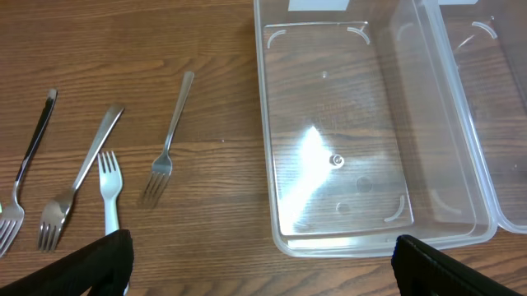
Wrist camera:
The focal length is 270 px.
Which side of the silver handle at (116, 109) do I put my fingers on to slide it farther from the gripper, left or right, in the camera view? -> right
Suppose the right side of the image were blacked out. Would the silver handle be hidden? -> no
